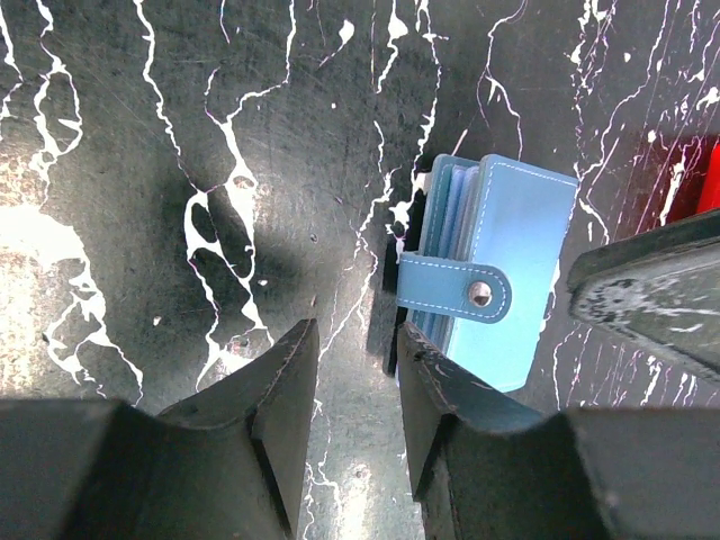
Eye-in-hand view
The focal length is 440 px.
**The blue card holder at pixel [506, 281] is how far from the table at pixel [169, 113] in cm? Return JSON.**
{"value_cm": 12.8}

**Which of the table at pixel [169, 113] and the spot at [357, 259] is at the greater distance from the camera? Return JSON.**
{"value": "spot at [357, 259]"}

**The blue card holder at pixel [506, 281]: less than 10 centimetres from camera? Return JSON.**
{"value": false}

**Find the distance between the spot at [353, 504] and the camera. Measure in cm. Return JSON.**
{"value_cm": 21.4}

**For this image, determine the depth of the spot at [664, 281]. Measure in cm. Return JSON.**
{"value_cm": 10.7}

**Along the optical axis, what's the offset from the spot at [82, 308] to the spot at [618, 69] in cm? Return JSON.**
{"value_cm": 7.8}

